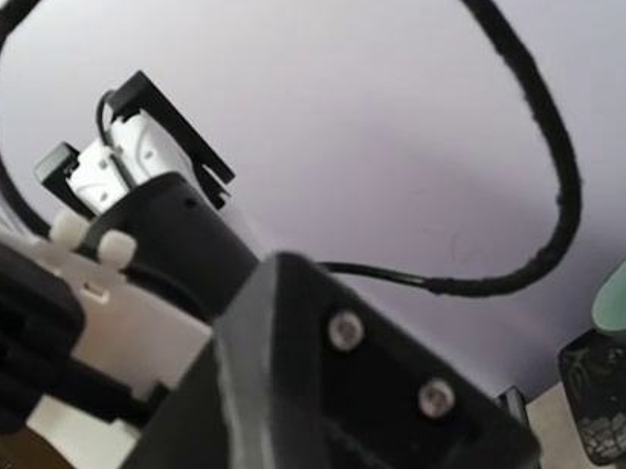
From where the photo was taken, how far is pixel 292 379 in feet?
0.377

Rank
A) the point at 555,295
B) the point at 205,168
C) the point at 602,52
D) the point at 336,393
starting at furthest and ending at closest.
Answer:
the point at 555,295
the point at 602,52
the point at 205,168
the point at 336,393

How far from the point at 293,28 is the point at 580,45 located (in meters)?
0.250

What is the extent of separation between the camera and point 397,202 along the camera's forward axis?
711 millimetres

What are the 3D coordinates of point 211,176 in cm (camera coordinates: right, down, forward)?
(-6.6, -3.8, 50.5)

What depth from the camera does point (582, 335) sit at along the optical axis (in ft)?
2.404

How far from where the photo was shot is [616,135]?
2.213ft

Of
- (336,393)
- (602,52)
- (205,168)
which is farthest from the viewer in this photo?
(602,52)

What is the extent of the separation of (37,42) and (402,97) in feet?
1.125

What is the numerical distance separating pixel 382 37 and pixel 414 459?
1.867 ft

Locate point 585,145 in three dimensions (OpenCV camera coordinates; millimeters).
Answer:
(244, -81, 680)

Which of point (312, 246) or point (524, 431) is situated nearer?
point (524, 431)

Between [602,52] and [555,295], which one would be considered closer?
[602,52]

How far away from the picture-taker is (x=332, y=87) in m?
0.685

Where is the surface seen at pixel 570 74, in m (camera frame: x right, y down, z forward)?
(0.225, -0.142, 0.664)

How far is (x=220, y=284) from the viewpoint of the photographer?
249mm

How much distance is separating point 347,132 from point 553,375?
1.031 ft

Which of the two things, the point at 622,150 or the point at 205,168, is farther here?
the point at 622,150

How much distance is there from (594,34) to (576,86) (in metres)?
0.048

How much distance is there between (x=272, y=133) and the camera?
27.76 inches

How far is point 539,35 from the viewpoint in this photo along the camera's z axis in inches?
25.91

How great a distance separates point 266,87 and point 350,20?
0.095 meters

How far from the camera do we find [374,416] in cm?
14.0
